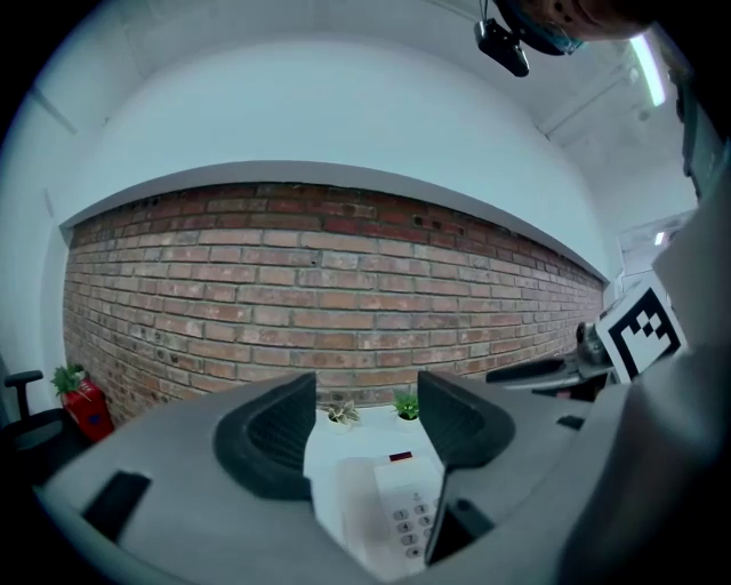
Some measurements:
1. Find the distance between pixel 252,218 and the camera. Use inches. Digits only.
18
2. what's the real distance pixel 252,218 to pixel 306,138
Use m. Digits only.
0.28
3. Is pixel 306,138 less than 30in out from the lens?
yes
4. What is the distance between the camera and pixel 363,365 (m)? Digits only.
0.48
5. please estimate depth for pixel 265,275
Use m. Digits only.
0.45
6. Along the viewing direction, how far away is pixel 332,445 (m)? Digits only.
0.30
